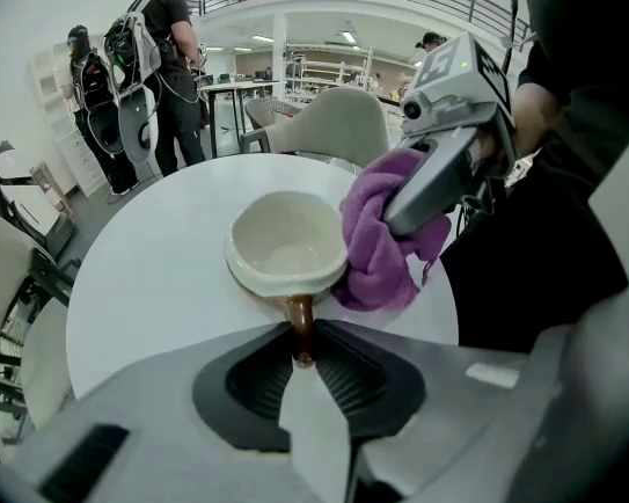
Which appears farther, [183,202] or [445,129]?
[183,202]

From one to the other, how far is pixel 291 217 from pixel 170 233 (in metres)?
0.18

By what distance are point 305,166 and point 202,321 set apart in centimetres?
29.2

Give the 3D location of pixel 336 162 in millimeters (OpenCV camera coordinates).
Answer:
(95, -363, 668)

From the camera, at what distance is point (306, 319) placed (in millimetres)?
103

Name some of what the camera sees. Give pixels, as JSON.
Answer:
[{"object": "mug", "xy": [284, 245]}]

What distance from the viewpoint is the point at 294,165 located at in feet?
0.99

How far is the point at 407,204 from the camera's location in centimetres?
10.8

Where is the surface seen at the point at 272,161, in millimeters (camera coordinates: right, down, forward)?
(-77, -171, 300)

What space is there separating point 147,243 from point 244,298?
0.528ft

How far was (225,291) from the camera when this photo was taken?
16.2 centimetres

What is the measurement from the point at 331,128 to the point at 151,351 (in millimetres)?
791

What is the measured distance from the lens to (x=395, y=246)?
12.3 cm

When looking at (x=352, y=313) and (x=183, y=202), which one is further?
(x=183, y=202)

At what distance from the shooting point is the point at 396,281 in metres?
0.12

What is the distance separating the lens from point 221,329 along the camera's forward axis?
0.466ft

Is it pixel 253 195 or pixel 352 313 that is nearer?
pixel 352 313

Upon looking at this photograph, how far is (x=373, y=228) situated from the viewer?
4.69 inches
